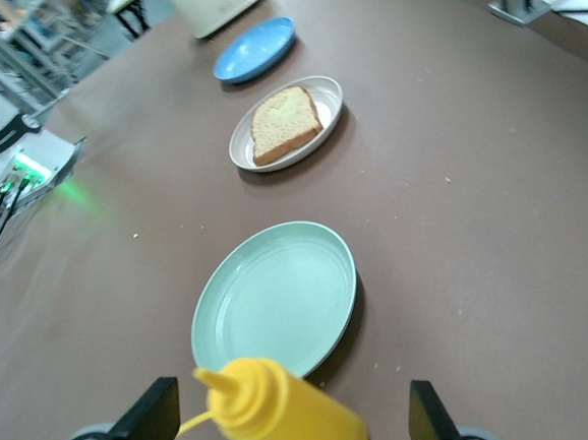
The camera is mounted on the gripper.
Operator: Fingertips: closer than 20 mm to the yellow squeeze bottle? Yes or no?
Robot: no
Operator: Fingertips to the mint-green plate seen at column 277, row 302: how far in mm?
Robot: The mint-green plate is 268 mm away.
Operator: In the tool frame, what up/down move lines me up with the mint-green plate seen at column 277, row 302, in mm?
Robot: It's 33 mm down in the gripper's frame.
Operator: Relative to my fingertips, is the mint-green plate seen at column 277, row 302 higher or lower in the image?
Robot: In the image, the mint-green plate seen at column 277, row 302 appears higher than the fingertips.
